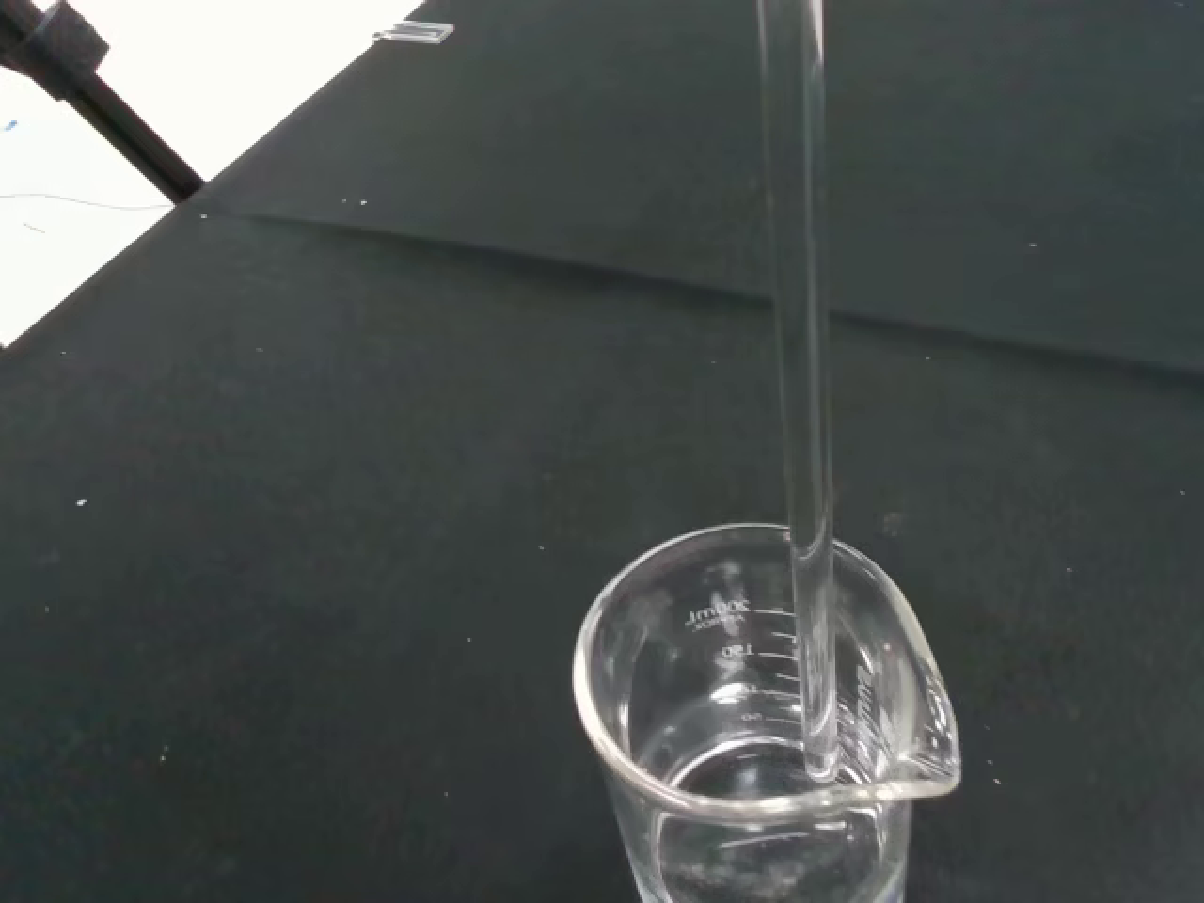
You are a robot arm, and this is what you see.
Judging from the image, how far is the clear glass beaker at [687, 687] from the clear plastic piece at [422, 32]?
Close to 51.3 cm.
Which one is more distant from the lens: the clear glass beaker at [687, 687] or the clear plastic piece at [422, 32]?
Probably the clear plastic piece.
